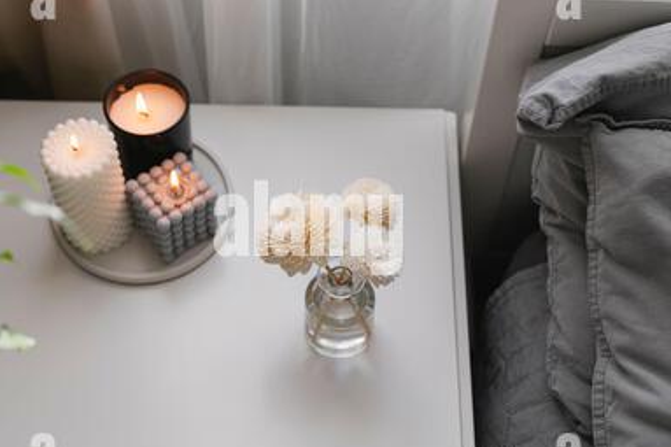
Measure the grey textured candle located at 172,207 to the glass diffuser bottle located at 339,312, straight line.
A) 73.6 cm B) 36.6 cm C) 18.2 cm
C)
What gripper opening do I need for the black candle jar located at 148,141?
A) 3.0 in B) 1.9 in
A)
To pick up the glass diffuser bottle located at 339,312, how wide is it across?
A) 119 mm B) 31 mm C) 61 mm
C)
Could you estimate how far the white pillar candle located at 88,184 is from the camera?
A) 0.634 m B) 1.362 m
B)
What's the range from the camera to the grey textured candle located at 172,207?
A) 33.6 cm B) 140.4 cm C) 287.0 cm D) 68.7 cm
B)
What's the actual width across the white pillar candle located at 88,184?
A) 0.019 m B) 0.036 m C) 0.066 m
C)
